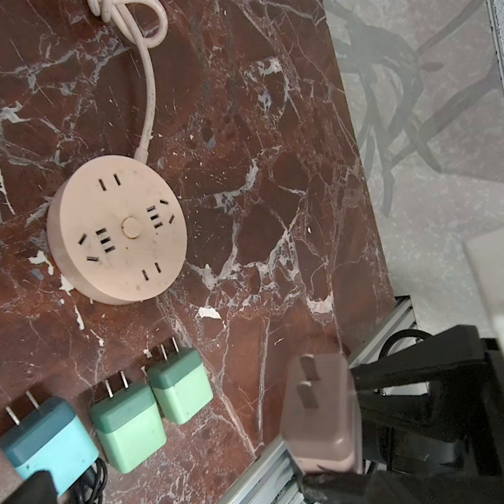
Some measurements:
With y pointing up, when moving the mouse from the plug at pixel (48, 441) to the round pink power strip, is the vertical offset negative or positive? positive
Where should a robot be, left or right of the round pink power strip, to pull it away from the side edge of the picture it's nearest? right
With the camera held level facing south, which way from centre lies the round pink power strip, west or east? east
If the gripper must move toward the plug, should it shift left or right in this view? left
